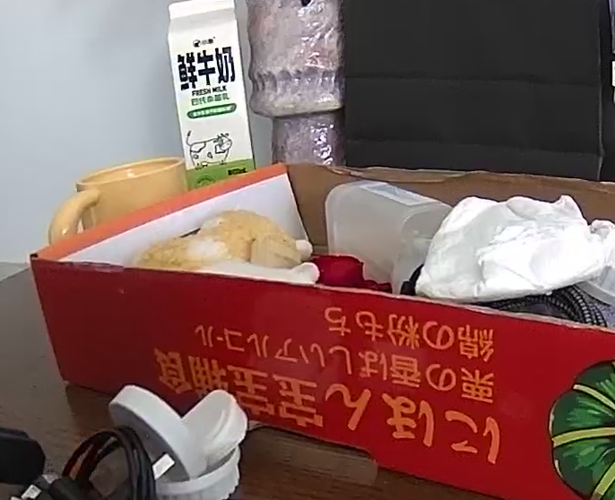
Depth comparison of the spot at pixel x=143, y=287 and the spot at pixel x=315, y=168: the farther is the spot at pixel x=315, y=168.
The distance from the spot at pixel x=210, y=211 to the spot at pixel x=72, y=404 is 15.9 centimeters.
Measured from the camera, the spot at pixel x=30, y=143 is 114.9 centimeters away.
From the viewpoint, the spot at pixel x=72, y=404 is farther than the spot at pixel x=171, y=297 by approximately 5.4 centimeters.
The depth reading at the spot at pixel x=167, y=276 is 25.9 centimeters.
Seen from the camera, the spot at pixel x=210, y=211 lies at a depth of 42.7 centimeters.
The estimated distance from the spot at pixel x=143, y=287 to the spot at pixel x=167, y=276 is 1.7 centimeters.
